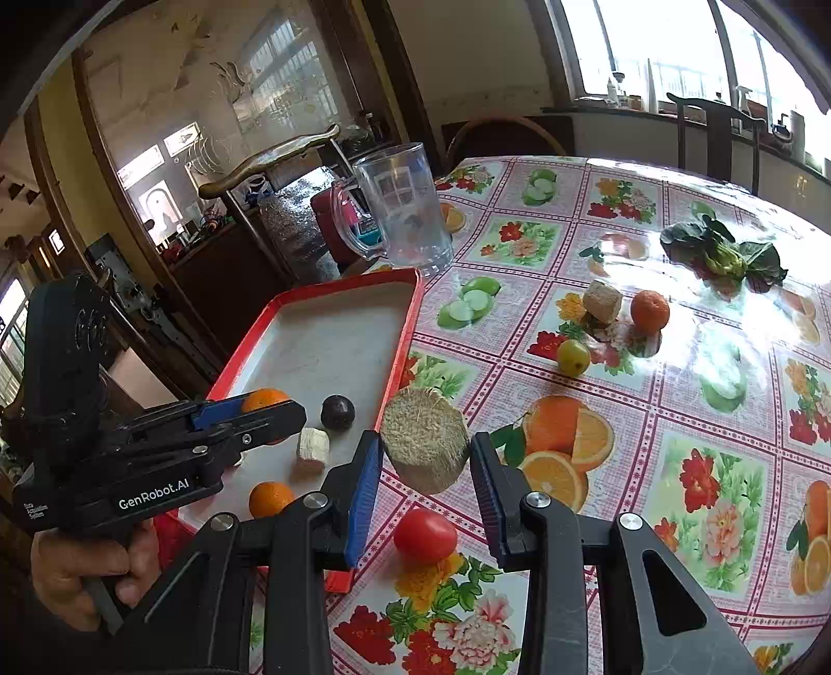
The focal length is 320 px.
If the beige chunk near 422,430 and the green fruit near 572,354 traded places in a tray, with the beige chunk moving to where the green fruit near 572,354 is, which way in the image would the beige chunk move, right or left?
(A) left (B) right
(B)
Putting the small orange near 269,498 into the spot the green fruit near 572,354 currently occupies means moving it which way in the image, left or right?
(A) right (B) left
(A)
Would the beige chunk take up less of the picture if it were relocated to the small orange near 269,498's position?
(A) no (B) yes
(B)
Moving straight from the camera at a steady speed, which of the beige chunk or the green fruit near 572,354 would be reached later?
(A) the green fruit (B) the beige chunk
(A)
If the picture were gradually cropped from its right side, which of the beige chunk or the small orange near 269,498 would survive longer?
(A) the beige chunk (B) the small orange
(B)
